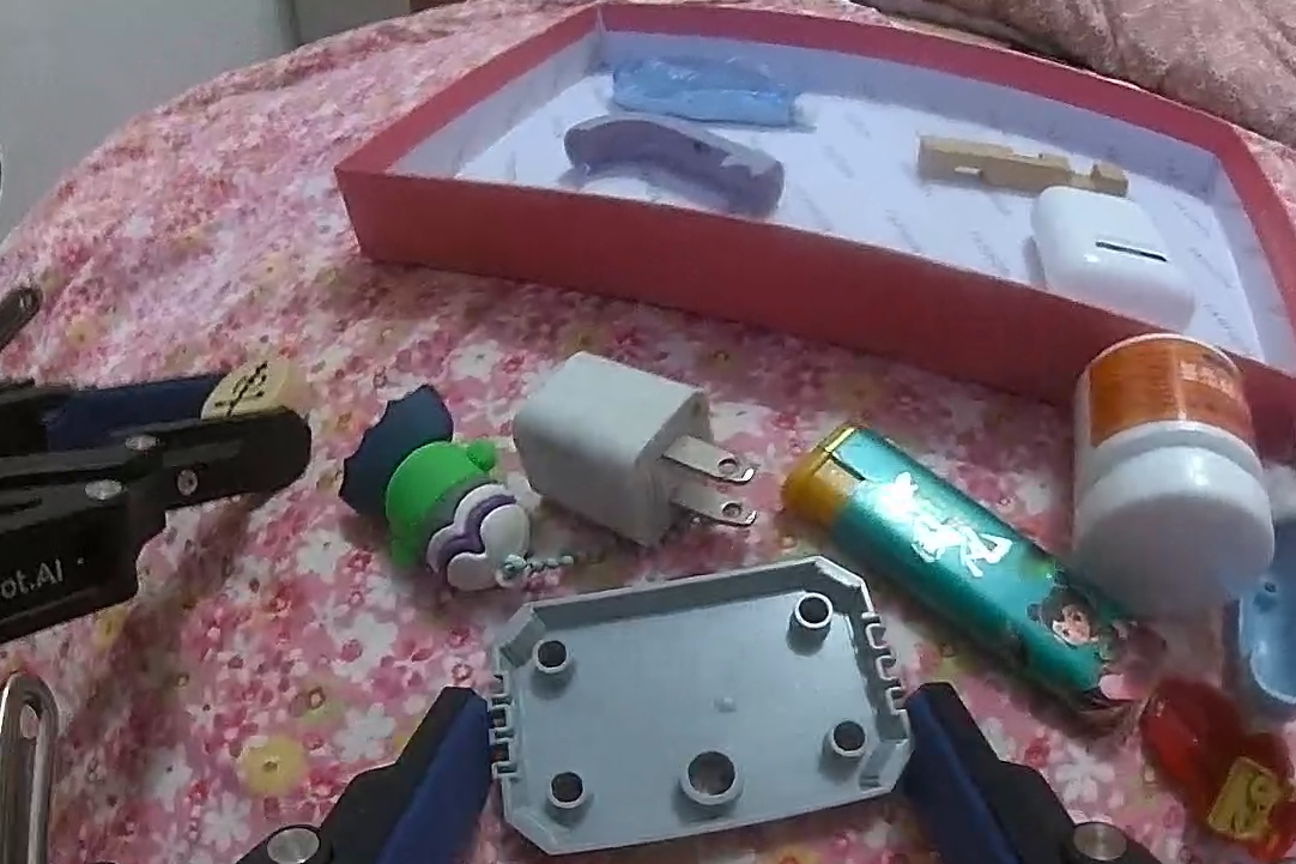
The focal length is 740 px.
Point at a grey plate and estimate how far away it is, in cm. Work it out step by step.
Position in the image: (736, 698)
Opposite edges: (495, 739), (895, 671)
Apparent size = √((895 − 495)² + (739 − 671)²) = 406 px
Physical size ≈ 6.7 cm
Depth = focal length × physical size ÷ apparent size = 740 × 6.7 ÷ 406 = 12.2 cm
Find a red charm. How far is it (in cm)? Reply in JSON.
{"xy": [1228, 774], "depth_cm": 9.6}
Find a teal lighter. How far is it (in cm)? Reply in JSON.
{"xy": [855, 487], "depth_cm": 13.6}
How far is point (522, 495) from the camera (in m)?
0.15
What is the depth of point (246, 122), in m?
0.27
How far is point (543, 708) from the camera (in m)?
0.12
